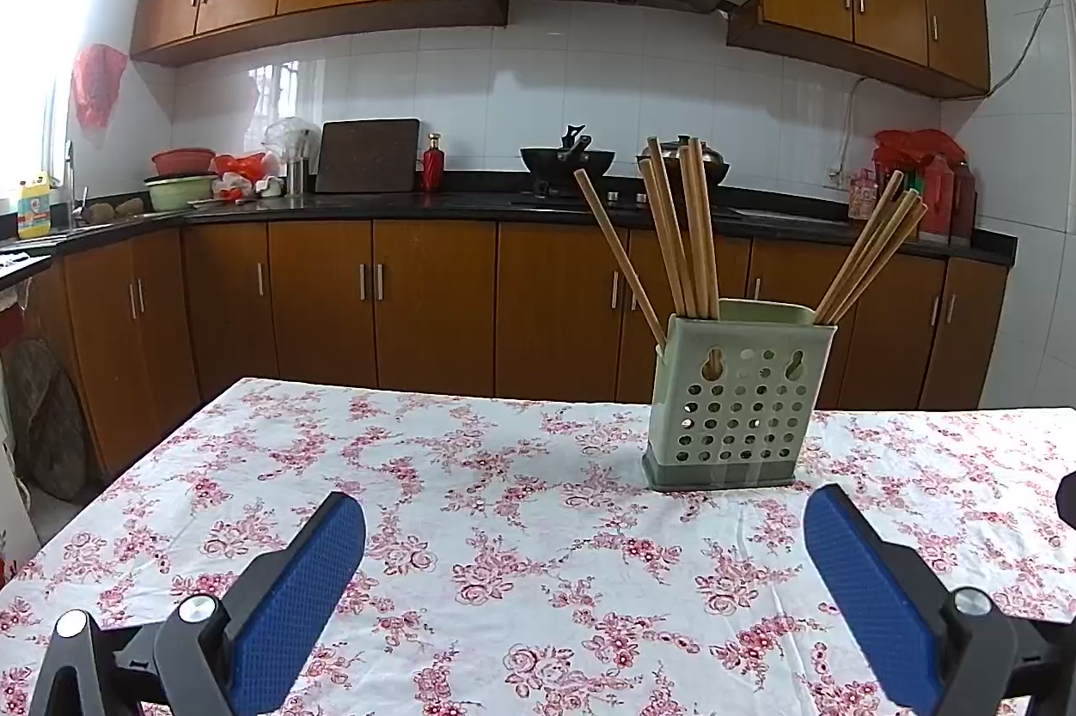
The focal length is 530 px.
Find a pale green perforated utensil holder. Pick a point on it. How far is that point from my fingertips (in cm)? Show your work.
Where the fingertips would meet: at (584, 479), depth ≈ 13.1 cm
Pale green perforated utensil holder: at (727, 425), depth ≈ 39.7 cm
Ahead = object depth − fingertip depth = 39.7 − 13.1 = 26.6 cm
Right of the fingertips ≈ 11.0 cm
Down from the fingertips ≈ 3.0 cm
Total distance = √(ahead² + right² + down²) = √(26.6² + 11.0² + 3.0²) = 28.9 cm
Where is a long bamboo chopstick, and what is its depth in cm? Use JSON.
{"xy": [842, 282], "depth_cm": 35.7}
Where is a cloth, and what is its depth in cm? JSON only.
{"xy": [565, 672], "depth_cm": 23.2}
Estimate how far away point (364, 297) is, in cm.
152.0
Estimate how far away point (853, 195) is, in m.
1.99
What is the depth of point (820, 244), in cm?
154.2
